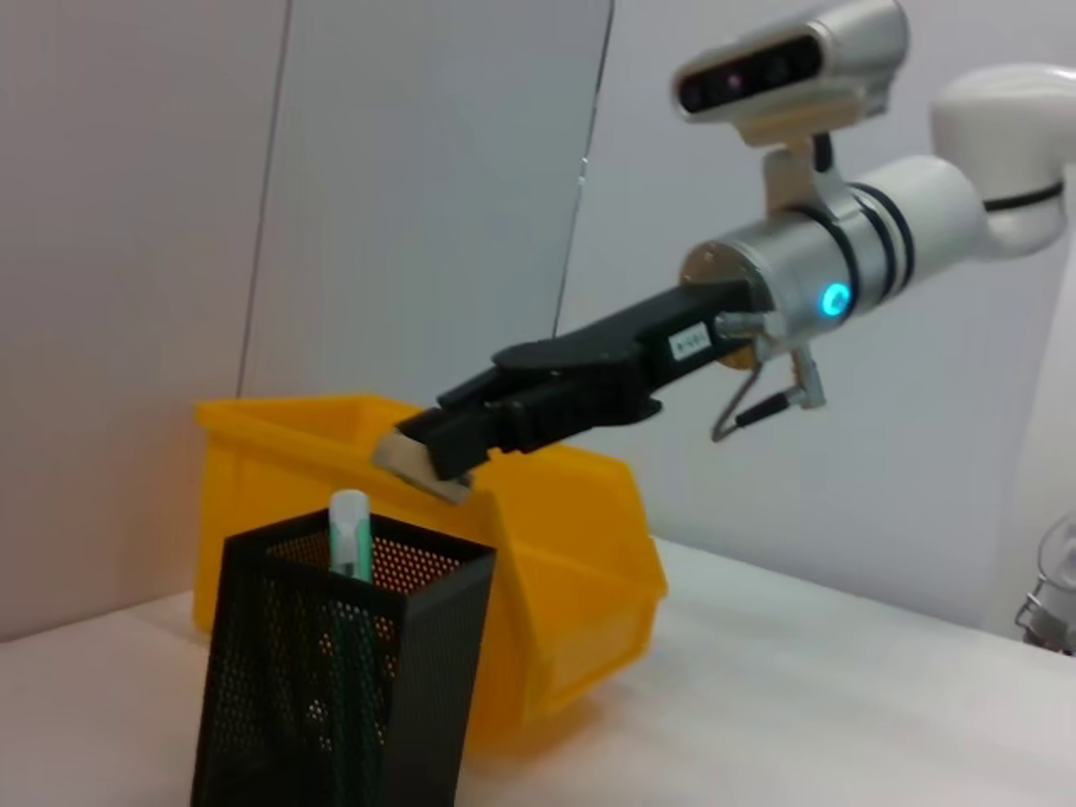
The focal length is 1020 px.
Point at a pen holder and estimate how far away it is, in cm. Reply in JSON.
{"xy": [342, 676], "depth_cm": 32.8}
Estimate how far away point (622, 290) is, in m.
0.905
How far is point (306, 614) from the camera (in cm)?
33.0
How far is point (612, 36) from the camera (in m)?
0.896
